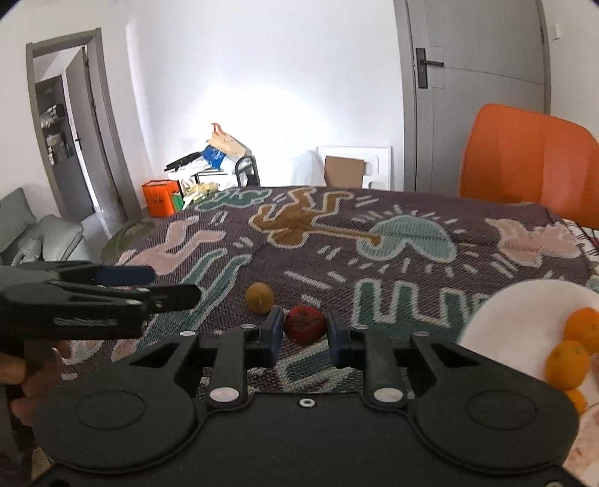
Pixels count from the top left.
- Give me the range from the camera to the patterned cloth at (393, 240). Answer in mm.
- 313 mm.
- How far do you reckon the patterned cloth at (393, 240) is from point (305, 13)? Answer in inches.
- 64.2 in.
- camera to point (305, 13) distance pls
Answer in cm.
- 120.4 cm.
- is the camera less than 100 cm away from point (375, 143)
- Nope.
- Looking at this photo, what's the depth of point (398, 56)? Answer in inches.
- 46.8 in.
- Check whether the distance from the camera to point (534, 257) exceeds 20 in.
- Nope.
